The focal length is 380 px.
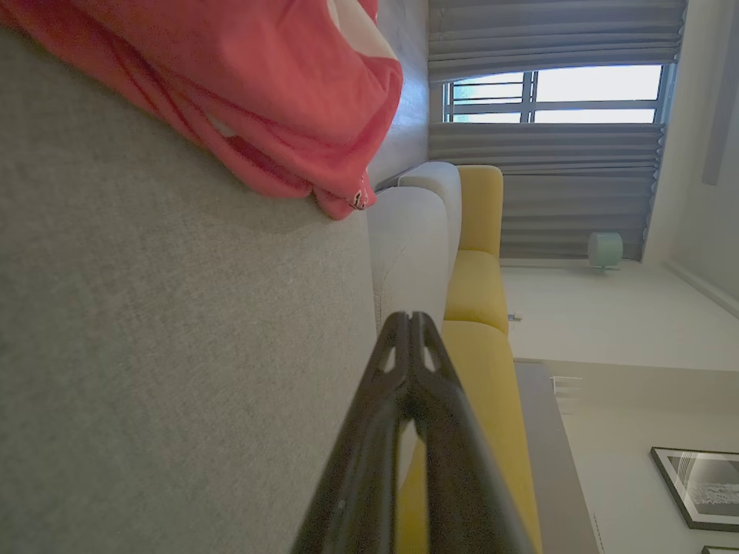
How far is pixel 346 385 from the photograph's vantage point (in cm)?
30.7

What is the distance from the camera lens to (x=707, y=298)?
2543mm

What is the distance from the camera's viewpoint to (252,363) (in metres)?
0.186

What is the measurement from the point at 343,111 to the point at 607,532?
1789 mm

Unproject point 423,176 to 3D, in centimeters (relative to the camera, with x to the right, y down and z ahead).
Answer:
(25.9, -48.1, 180.6)

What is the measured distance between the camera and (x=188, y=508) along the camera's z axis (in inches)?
5.88

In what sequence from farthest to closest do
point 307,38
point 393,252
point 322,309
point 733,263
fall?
point 733,263, point 393,252, point 322,309, point 307,38

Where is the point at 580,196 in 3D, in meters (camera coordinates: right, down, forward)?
(2.004, -0.772, 3.421)

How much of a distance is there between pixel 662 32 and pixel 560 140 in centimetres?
112.0

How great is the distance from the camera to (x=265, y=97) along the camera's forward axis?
115mm

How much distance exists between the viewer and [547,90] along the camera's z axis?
3362mm

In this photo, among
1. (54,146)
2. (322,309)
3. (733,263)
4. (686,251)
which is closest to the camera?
(54,146)

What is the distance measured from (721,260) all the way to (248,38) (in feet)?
12.217

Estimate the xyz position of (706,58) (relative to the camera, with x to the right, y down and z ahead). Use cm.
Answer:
(275.0, -180.6, 277.9)

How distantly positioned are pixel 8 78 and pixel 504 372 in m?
1.495

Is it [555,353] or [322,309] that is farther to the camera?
[555,353]

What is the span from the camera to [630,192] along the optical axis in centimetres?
329.9

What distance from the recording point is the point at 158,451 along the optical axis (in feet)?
0.449

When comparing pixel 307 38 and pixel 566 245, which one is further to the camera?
pixel 566 245

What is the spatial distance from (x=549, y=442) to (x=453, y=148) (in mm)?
2877

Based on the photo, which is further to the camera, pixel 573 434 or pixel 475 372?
pixel 573 434

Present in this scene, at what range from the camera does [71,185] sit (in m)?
0.110
